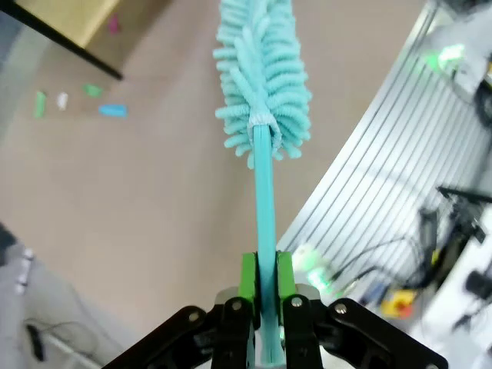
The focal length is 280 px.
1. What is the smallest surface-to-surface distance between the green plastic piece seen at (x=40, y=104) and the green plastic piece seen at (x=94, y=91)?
Roughly 4 in.
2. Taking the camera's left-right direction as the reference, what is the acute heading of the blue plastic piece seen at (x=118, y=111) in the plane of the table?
Roughly 5°.
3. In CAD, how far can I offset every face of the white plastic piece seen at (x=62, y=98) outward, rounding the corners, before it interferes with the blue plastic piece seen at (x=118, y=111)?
Roughly 3 in.
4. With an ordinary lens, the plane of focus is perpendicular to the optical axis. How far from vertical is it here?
Roughly 81°.
